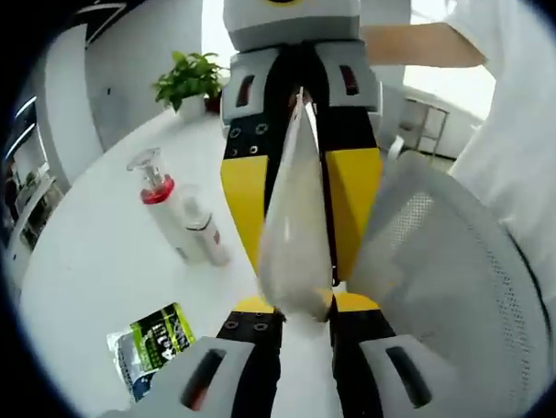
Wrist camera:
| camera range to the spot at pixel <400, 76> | 57.4 in |
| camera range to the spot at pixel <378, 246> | 9.0 in |
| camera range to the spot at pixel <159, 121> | 37.9 in |
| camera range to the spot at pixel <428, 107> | 58.5 in |
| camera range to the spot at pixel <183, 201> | 7.1 in |
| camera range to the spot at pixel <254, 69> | 3.4 in |
